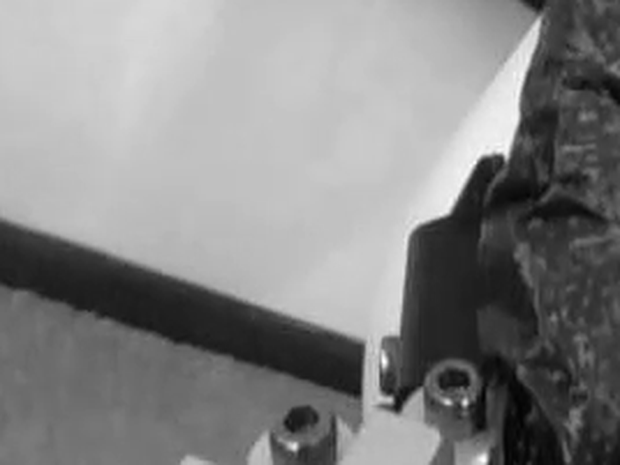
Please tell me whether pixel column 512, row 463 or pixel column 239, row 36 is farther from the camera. Pixel column 239, row 36.
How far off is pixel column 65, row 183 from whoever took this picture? 526 mm.
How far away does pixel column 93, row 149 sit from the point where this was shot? 504 mm.
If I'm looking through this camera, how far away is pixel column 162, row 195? 531 mm.
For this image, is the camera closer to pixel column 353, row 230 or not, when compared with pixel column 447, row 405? No.
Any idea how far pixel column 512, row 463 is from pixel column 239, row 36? 377 mm.
